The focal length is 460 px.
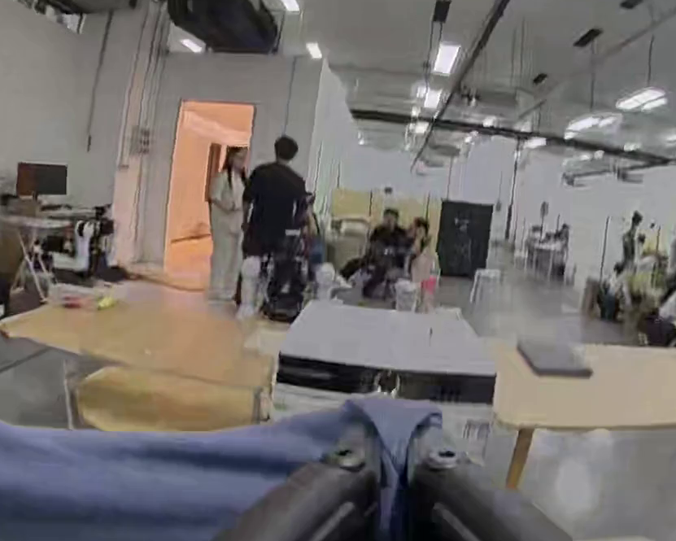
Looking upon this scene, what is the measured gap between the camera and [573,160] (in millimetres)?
6863

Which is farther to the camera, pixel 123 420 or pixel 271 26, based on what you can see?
pixel 271 26

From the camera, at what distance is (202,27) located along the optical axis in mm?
5014

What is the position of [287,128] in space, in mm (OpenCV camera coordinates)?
(-700, -1892, 5988)

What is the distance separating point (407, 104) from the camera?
8.06 meters

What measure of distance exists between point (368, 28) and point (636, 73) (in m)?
4.98

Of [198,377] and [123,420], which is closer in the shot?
[198,377]

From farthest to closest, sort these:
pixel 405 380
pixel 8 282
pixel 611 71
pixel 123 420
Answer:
pixel 611 71
pixel 8 282
pixel 123 420
pixel 405 380

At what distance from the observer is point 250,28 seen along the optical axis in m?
5.07

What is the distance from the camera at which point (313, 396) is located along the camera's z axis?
117.6 centimetres

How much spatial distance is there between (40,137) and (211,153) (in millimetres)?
2859

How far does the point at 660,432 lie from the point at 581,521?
128.7 cm

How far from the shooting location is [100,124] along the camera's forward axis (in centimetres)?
537.7

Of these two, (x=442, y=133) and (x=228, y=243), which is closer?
(x=228, y=243)

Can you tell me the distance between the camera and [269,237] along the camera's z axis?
3805 mm

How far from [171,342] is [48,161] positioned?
494.4 centimetres

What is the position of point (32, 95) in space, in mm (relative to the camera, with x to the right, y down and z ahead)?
(-3732, -1971, 4543)

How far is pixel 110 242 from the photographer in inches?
141.94

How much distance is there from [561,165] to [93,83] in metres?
7.34

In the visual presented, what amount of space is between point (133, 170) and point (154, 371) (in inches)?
209.86

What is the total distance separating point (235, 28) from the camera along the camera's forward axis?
507.3 centimetres

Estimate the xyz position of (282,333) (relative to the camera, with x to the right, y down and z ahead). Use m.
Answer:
(-0.201, 0.226, 1.658)

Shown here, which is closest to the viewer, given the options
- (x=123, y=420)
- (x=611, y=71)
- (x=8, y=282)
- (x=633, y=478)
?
(x=123, y=420)
